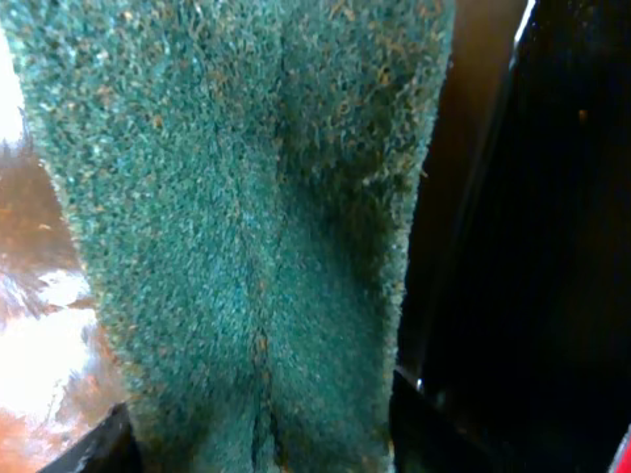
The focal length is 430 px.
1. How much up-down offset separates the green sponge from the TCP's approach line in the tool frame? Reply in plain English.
The tool-frame vertical offset from the gripper line to the green sponge comes out to 4.7 cm up.
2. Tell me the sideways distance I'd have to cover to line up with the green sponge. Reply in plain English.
The lateral offset of the green sponge from the gripper fingertips is 0.3 cm left.
